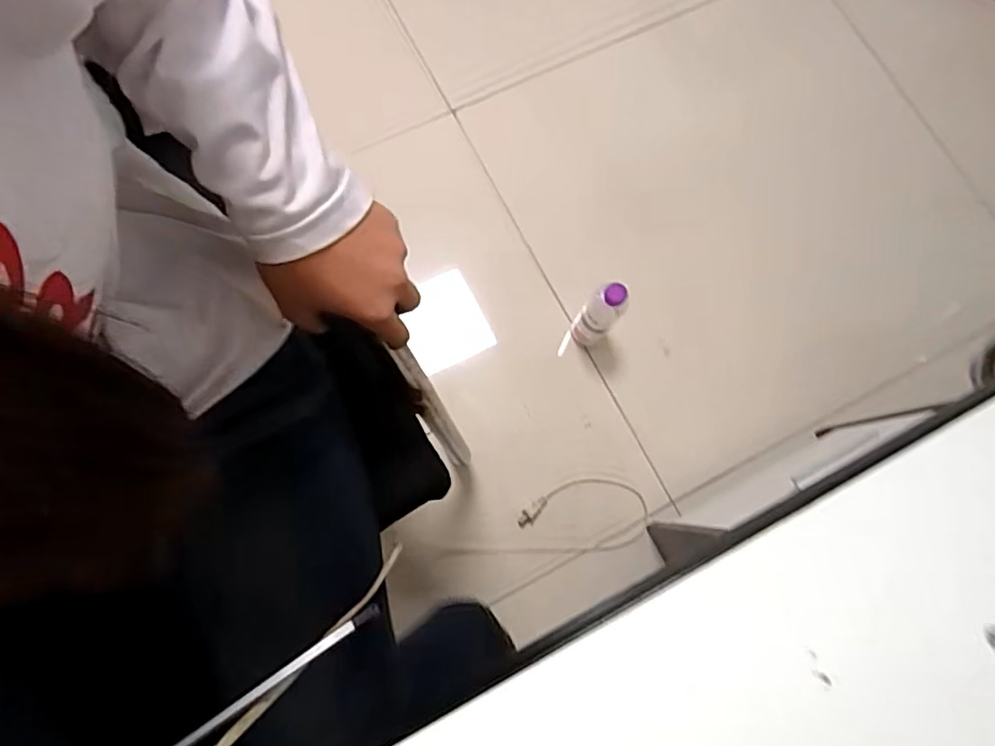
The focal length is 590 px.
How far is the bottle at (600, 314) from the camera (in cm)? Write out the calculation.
Edges: (624, 284), (577, 343)
Real span ~ 11.8 cm
Apparent span = sqrt((624 - 577)**2 + (343 - 284)**2) = 75 px
Depth = focal length * real span / apparent span = 590 * 11.8 / 75 = 92.8 cm
